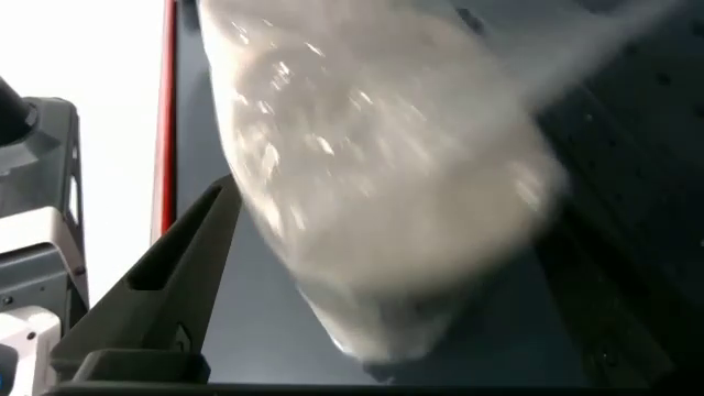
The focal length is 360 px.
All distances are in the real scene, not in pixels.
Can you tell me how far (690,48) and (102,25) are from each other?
2.479 feet

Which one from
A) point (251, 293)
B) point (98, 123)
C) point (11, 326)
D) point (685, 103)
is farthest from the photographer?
point (98, 123)

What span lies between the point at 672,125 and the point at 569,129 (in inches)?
2.70

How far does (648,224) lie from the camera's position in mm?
208

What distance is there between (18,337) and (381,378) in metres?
0.369

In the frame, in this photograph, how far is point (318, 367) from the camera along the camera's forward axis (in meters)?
0.209

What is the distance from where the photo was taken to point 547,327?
204 millimetres

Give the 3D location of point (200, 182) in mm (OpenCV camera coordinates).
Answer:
(-120, -12, 285)

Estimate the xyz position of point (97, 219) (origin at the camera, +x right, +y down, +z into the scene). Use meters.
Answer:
(-0.331, 0.029, 0.462)

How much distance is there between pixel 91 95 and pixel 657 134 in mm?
678

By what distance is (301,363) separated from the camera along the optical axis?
212 mm

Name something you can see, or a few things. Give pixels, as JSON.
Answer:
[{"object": "pack", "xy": [374, 175]}]

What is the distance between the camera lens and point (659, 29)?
0.583 ft

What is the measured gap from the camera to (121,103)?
0.545 m

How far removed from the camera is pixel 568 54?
0.239 m

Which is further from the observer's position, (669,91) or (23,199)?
(23,199)

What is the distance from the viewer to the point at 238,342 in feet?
0.734

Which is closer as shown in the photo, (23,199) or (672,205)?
(672,205)
